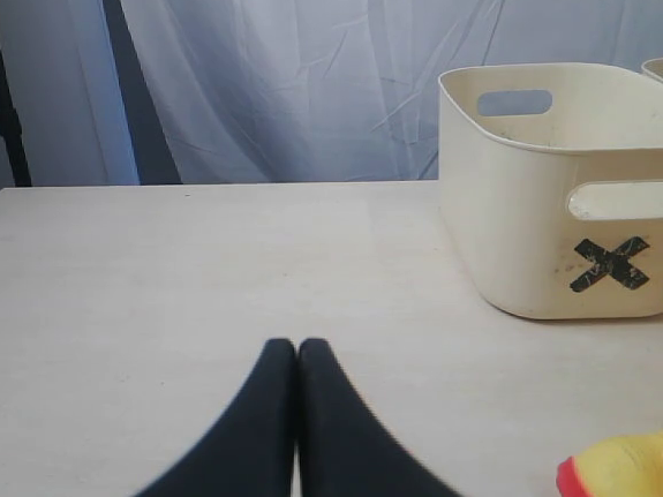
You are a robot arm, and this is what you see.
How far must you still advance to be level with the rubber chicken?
Approximately 11.7 centimeters
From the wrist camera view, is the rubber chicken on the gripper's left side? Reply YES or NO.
NO
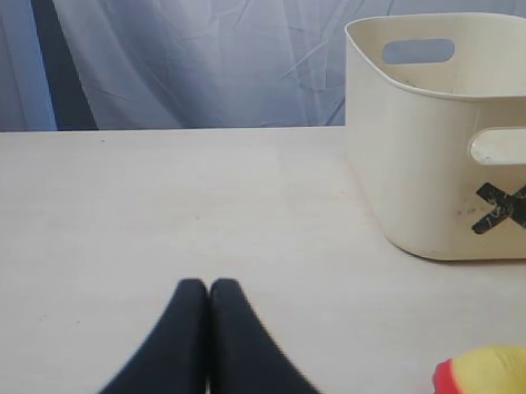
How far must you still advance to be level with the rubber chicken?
Approximately 13.1 centimeters
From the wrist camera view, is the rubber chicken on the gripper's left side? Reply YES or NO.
NO
